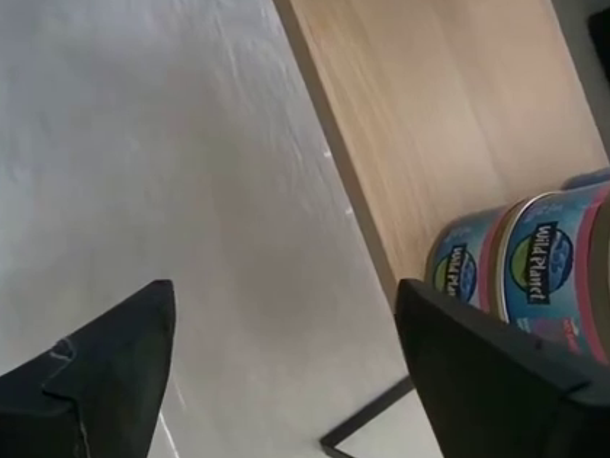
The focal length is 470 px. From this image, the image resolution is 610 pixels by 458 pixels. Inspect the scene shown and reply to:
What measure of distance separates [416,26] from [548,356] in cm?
21.5

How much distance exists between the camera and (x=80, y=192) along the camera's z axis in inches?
11.31

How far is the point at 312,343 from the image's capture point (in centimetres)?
36.1

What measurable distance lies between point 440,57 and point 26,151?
0.809 feet

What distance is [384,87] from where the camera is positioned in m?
0.234

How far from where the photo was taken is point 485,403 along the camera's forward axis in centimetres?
7.9

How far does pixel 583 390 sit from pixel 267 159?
1.024 ft

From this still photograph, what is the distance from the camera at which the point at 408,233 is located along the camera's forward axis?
23.0cm

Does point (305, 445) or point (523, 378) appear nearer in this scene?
point (523, 378)

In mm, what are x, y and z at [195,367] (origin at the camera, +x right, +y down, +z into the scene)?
(-74, 93, 312)

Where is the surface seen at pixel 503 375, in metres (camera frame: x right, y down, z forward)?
(0.029, 0.022, 0.074)

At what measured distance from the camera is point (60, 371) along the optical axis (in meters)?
0.061

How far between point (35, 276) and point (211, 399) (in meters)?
0.139

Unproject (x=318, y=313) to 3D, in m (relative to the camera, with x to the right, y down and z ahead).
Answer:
(0.009, 0.065, 0.367)

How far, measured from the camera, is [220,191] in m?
0.337

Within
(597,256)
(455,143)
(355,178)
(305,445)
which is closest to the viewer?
(597,256)

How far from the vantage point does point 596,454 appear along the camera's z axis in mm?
59

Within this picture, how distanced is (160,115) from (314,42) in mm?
149

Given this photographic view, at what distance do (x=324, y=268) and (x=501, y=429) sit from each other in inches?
11.81

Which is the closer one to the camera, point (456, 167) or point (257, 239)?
point (456, 167)

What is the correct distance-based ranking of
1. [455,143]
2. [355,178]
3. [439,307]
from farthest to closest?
[455,143] > [355,178] > [439,307]

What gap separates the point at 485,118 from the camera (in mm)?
269

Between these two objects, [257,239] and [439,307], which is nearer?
[439,307]
